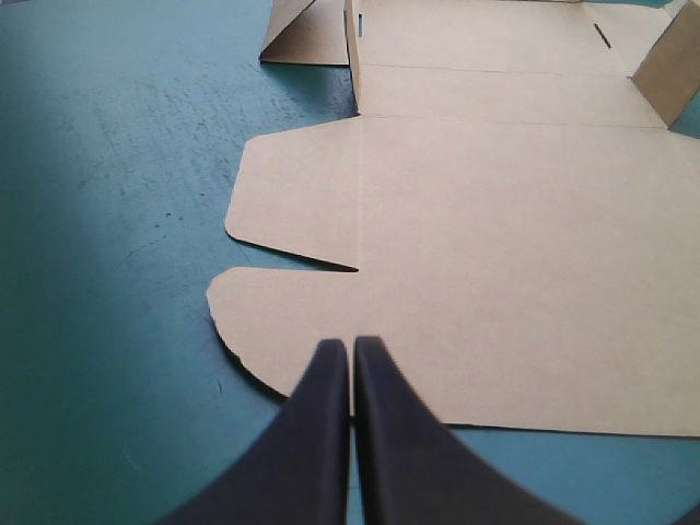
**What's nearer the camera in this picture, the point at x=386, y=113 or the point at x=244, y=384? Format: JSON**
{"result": "point at x=244, y=384"}

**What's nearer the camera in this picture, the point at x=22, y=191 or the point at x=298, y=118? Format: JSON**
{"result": "point at x=22, y=191"}

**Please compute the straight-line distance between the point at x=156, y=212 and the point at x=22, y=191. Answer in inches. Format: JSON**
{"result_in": 4.2}

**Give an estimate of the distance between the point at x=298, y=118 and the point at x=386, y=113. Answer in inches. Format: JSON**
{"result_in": 3.2}

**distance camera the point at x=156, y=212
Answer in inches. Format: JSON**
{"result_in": 15.9}

